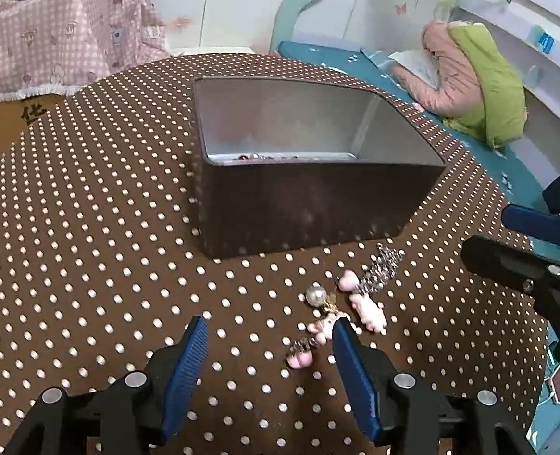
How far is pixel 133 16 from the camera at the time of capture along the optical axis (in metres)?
0.825

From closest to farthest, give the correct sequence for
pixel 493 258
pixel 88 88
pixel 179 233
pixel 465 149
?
1. pixel 493 258
2. pixel 179 233
3. pixel 88 88
4. pixel 465 149

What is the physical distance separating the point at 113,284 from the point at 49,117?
0.239 m

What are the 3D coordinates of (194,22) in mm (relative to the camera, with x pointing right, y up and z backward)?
(-415, 1044, -1185)

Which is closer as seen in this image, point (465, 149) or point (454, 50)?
point (465, 149)

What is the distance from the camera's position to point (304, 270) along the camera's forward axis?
0.173 meters

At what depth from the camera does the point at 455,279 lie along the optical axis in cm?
19.4

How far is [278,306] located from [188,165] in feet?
0.417

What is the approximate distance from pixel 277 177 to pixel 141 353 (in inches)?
4.15

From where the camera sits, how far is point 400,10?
131.7 centimetres

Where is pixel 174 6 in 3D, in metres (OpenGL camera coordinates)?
(-0.498, 1.097, -1.078)

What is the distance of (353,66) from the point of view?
1.324 m

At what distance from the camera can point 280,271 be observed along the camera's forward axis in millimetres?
169

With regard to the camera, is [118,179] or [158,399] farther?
[118,179]

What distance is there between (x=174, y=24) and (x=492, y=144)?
1644mm

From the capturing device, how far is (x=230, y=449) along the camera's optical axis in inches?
4.02

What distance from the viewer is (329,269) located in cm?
17.7
